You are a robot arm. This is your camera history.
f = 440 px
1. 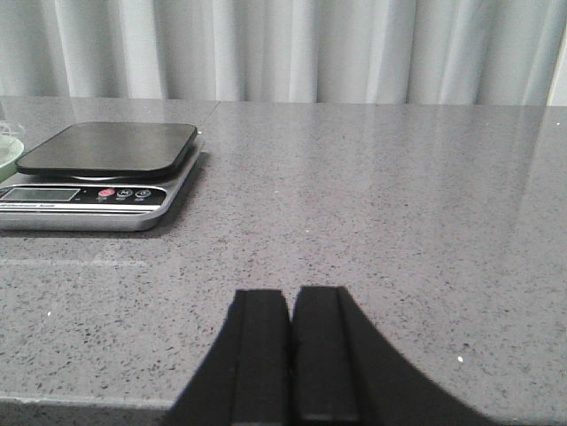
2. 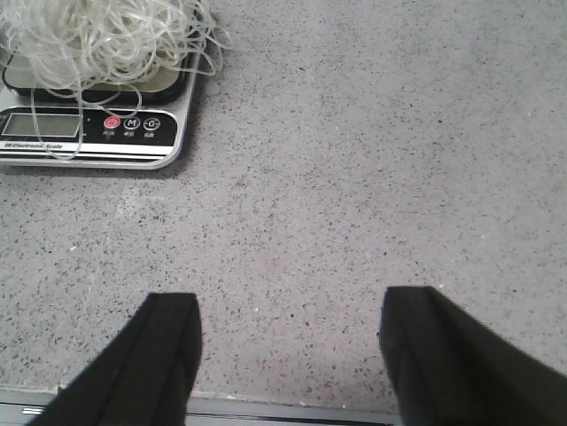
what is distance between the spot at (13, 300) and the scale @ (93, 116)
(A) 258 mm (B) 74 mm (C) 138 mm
C

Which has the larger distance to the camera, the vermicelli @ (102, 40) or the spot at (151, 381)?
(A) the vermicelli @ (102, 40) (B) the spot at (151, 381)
A

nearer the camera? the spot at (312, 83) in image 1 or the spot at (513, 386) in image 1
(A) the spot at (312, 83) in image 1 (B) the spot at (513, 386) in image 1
B

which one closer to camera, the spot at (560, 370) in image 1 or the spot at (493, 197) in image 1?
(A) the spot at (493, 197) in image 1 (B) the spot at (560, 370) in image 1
B

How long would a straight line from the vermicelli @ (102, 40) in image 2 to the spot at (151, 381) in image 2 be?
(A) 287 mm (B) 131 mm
A

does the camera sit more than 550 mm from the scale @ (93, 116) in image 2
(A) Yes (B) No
B

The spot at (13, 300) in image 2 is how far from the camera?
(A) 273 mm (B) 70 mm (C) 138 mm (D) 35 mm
A

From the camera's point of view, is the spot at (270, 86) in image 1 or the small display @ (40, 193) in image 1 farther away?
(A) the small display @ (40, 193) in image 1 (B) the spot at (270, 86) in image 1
B

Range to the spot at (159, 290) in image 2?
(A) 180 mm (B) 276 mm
B

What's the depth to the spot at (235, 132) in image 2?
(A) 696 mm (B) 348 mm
B

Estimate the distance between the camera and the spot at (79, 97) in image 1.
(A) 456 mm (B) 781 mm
B

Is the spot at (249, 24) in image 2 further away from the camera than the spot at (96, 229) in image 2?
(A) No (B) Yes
B

